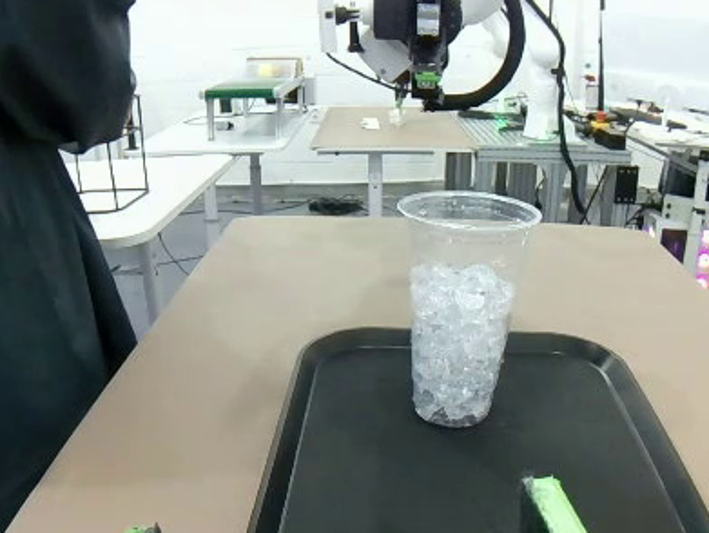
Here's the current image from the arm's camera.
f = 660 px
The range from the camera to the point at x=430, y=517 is 35.9 cm.
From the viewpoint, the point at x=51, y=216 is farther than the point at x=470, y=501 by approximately 10.6 cm.
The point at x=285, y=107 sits 276.4 cm from the camera.
